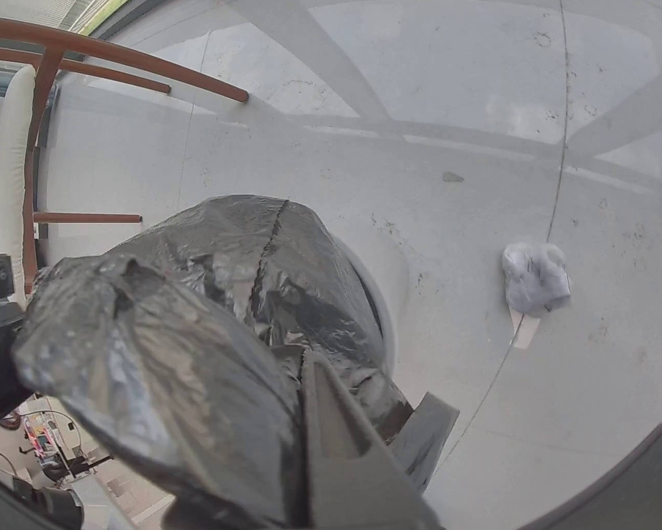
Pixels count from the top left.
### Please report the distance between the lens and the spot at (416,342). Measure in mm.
about 447 millimetres

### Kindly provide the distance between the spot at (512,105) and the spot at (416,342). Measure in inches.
about 15.8 inches

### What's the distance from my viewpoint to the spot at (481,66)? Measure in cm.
about 31.3 centimetres

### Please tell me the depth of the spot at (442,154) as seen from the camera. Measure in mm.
about 371 millimetres

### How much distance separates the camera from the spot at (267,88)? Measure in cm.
about 46.9 centimetres

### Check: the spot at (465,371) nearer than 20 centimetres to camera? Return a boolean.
false

